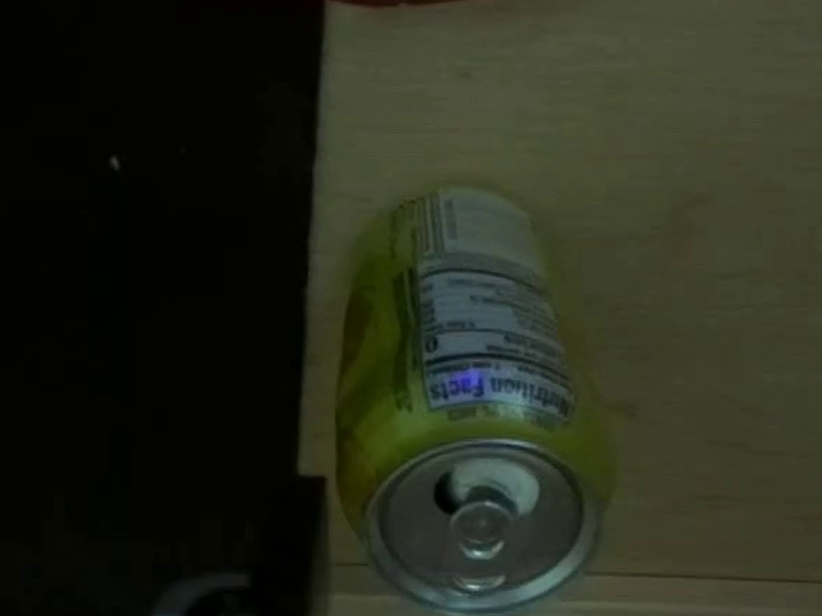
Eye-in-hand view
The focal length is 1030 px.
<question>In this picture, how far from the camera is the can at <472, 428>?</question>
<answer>22.2 cm</answer>
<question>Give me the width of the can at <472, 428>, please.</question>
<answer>6.0 cm</answer>
